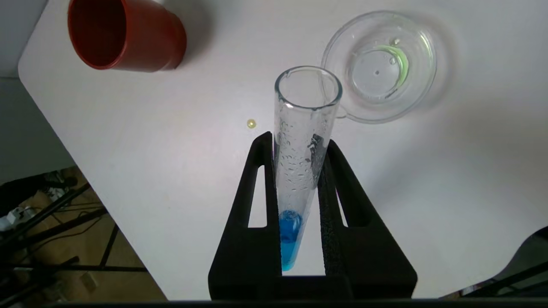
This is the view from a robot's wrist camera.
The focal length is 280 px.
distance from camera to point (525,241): 241 mm
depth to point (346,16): 265 mm
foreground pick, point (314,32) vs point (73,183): point (314,32)
